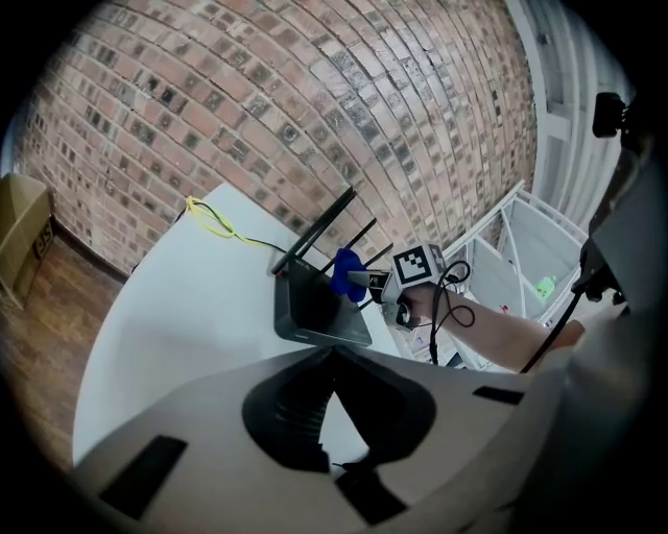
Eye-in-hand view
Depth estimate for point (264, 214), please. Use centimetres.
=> 44.6 centimetres
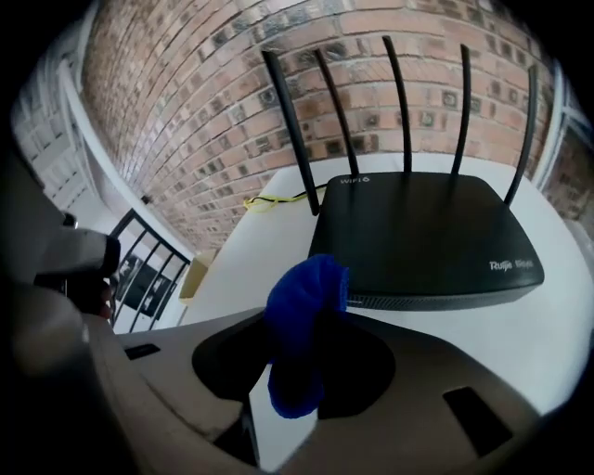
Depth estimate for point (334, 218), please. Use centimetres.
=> 14.7 centimetres
